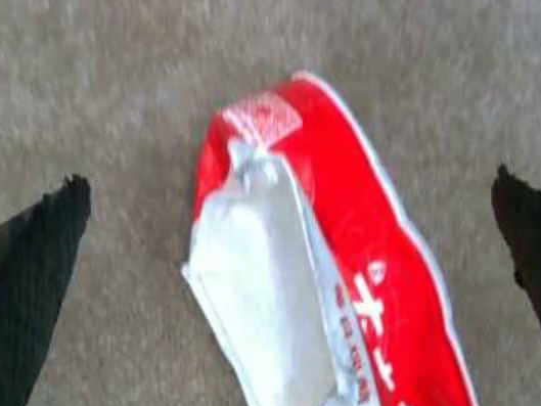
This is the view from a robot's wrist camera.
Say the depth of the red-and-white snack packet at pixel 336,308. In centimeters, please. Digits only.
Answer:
18.7
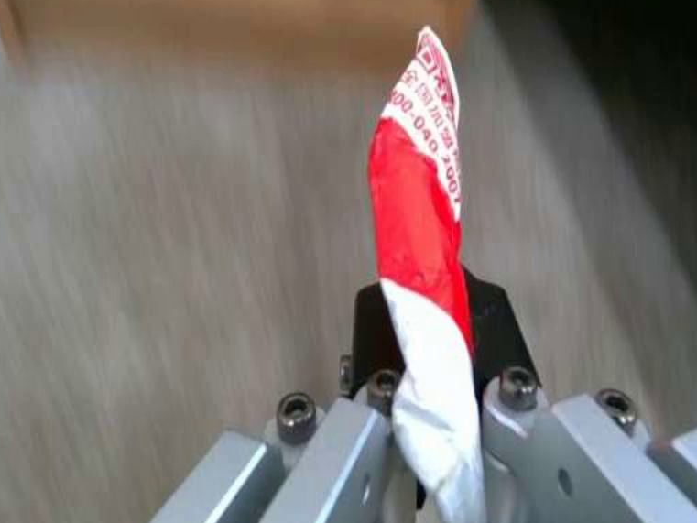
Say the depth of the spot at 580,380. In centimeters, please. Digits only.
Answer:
35.4
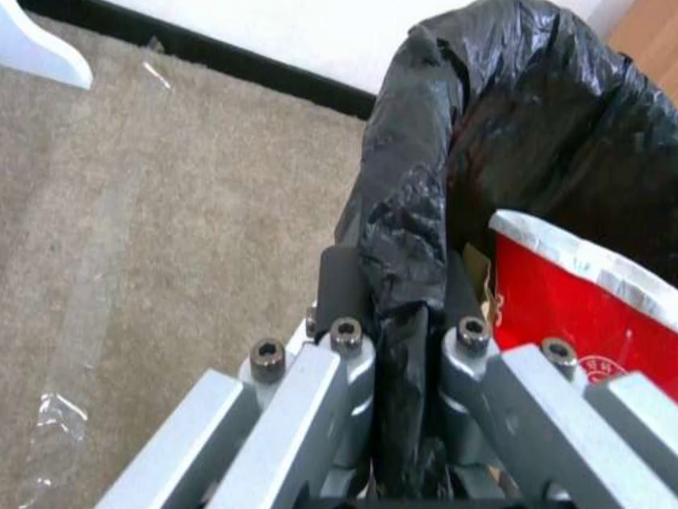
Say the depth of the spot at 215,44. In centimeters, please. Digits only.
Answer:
72.6
